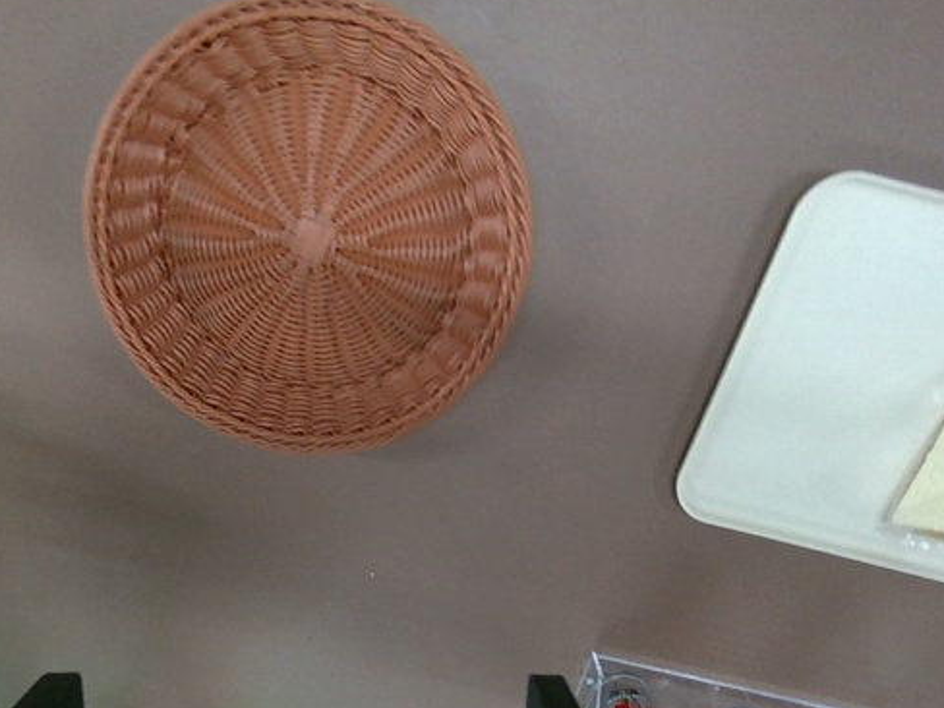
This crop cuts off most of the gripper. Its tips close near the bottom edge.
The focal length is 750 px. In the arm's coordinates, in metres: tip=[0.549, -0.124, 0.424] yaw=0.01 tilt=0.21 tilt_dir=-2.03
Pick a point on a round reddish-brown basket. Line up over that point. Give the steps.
Round reddish-brown basket: pixel (312, 223)
Going straight down, the gripper lands at: (401, 321)
Gap right in the picture ~ -0.062 m
Gap up in the picture ~ 0.070 m
Picture right, in the arm's axes = (cos(yaw), sin(yaw)) = (cos(0.01), sin(0.01)) = (1.000, 0.010)
Picture up, in the arm's axes = (-sin(yaw), cos(yaw)) = (-0.010, 1.000)
Move = gap right * picture right + gap up * picture up = -0.062 * (1.000, 0.010) + 0.070 * (-0.010, 1.000) = (-0.063, 0.069) m
Goal = tip + move = (0.549, -0.124) + (-0.063, 0.069) = (0.486, -0.055) m
Distance to move = sqrt((-0.063)**2 + 0.069**2) = 0.093 m
Already lined up (within 0.02 m)? 0.093 >= 0.02, so no
